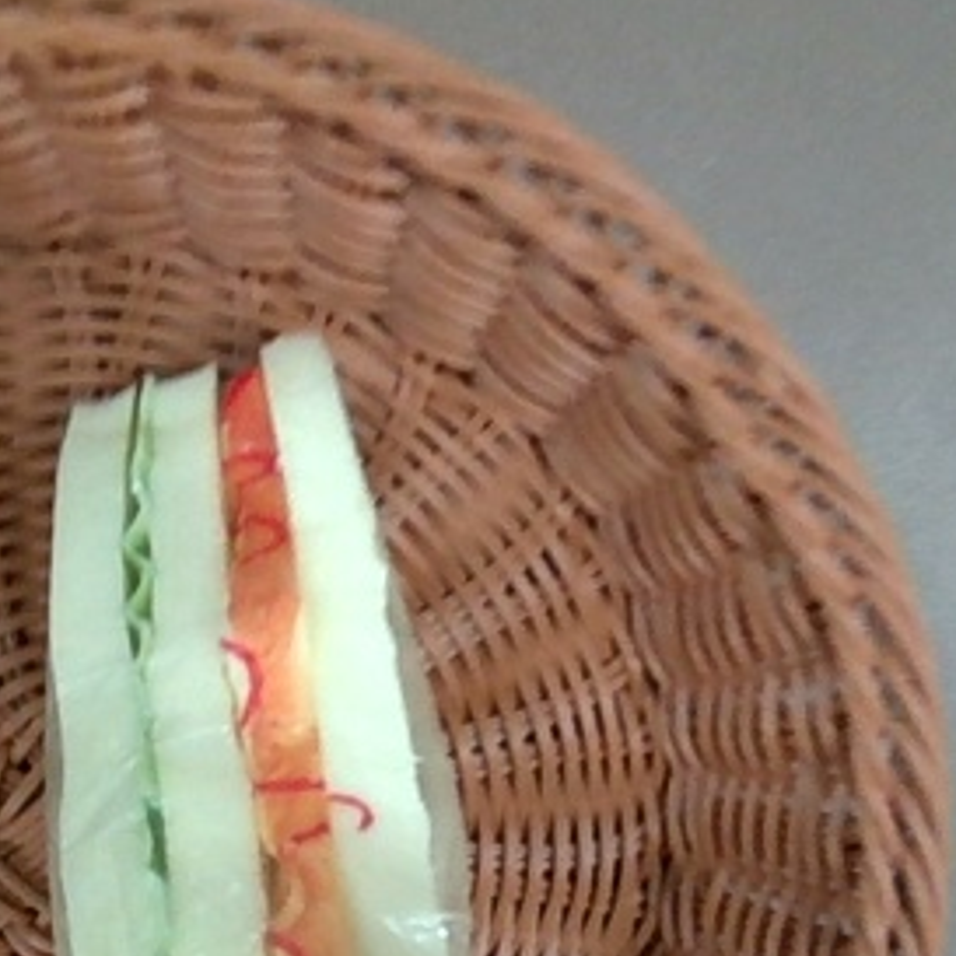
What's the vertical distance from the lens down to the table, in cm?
26.7
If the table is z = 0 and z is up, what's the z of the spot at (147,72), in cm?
5.3
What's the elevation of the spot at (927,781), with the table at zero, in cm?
5.9
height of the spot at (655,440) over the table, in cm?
4.2
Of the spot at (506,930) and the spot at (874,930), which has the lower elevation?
spot at (506,930)
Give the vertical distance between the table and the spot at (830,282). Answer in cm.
0.0
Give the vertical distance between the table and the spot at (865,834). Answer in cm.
6.0
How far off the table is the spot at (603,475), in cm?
2.3
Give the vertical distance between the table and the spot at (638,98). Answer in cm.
0.0
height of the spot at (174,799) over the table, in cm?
9.4
